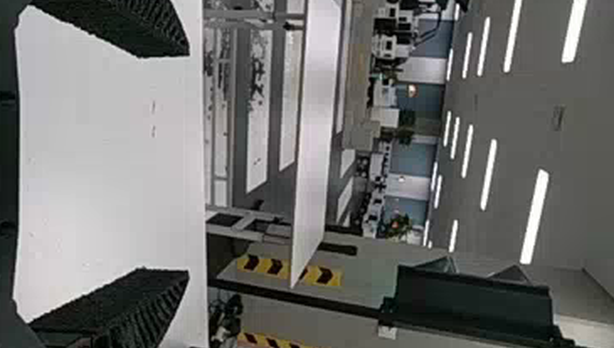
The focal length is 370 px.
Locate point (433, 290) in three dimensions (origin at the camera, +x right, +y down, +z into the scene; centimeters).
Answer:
(62.0, 56.9, 177.0)

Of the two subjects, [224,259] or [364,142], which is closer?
[224,259]

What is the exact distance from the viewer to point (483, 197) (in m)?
6.268

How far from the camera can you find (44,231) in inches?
16.13

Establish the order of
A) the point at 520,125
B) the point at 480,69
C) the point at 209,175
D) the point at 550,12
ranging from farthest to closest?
the point at 480,69 > the point at 520,125 > the point at 550,12 > the point at 209,175

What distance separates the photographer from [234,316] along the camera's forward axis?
272.9cm

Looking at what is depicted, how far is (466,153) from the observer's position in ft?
26.335

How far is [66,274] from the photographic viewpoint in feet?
1.457

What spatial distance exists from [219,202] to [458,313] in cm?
141.8

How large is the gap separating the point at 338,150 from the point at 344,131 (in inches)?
19.03

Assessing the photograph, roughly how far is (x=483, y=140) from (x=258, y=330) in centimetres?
581.9

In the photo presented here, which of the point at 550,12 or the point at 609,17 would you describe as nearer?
the point at 609,17

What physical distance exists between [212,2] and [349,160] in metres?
6.016

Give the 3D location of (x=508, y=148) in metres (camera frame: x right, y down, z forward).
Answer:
(2.999, -0.375, 5.240)

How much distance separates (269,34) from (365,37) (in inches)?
165.66

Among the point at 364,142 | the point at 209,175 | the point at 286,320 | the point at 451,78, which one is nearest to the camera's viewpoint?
the point at 209,175

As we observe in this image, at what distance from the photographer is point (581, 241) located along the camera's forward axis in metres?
3.002

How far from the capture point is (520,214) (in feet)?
14.735

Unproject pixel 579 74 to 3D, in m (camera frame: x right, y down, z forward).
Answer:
(2.637, -0.961, 3.343)

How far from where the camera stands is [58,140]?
0.409 metres

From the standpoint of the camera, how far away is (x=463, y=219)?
7.595m

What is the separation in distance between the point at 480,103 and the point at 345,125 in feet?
9.957
